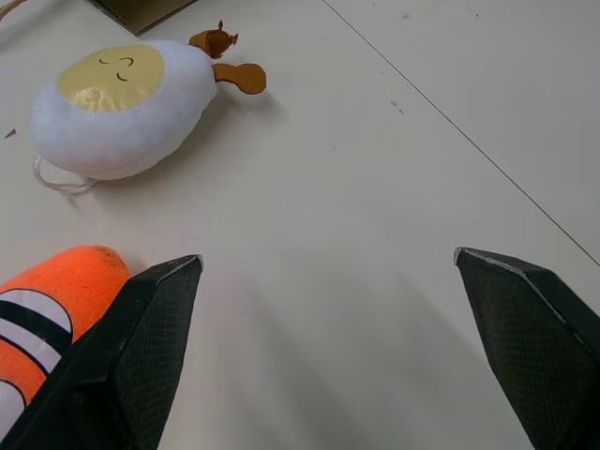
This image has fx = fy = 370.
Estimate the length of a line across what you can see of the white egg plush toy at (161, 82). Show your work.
Physical span ≈ 13.8 cm
Endpoints: (34, 169), (230, 35)
Apparent span = √((230 - 34)² + (169 - 35)²) = 237 px
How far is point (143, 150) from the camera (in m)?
0.18
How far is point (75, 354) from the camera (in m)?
0.06
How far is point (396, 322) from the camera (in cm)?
16.0
